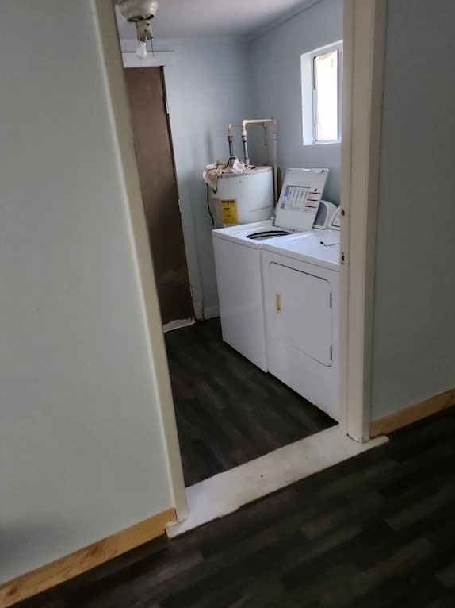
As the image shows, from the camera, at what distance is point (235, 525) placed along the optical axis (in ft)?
5.32

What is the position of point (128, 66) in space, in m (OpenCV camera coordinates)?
(-0.70, -1.66, 2.95)

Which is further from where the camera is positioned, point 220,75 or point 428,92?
point 220,75

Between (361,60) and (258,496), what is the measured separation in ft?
5.58

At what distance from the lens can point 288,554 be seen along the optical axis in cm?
149

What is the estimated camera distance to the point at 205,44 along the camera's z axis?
3.11 metres

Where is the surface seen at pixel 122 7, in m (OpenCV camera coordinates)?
(-0.55, -1.55, 2.20)

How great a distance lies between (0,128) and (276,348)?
71.7 inches

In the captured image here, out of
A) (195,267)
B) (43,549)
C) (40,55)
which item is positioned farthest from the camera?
(195,267)

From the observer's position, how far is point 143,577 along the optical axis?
146 centimetres

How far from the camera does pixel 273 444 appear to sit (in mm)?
2033

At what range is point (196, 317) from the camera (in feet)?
11.9

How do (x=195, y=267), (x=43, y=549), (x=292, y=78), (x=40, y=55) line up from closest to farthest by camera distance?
(x=40, y=55) < (x=43, y=549) < (x=292, y=78) < (x=195, y=267)

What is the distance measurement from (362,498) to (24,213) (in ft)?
5.23

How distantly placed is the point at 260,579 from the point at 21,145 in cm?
152

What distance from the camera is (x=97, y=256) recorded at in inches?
50.4

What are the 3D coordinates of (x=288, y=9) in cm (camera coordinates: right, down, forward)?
(38, -183, 261)

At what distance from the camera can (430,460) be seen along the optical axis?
1839 millimetres

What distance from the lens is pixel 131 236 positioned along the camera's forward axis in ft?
4.25

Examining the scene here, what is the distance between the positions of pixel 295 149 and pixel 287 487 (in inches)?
89.3

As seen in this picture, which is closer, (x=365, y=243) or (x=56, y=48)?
(x=56, y=48)

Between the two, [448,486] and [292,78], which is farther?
[292,78]

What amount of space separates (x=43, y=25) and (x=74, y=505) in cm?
146
